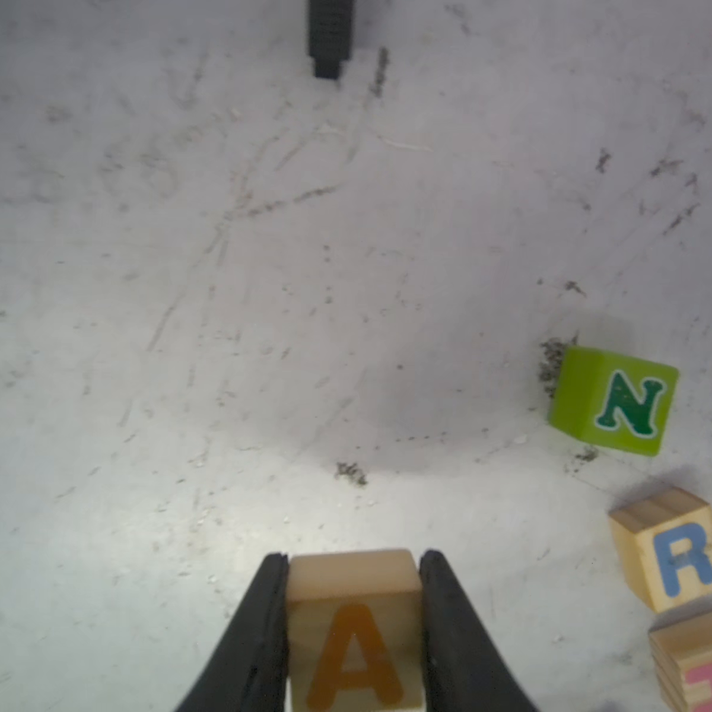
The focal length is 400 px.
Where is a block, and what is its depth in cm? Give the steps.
Pixel: (613, 399)
Endpoints: (601, 445), (623, 355)
Span in the image = √((623 - 601)² + (445 - 355)²) = 93 px
True span ≈ 2.9 cm
Distance from the camera = focal length · true span / span in the image = 400 · 2.9 / 93 = 12.5 cm
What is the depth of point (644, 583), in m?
0.15
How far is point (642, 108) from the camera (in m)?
0.15
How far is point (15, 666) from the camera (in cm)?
14.7
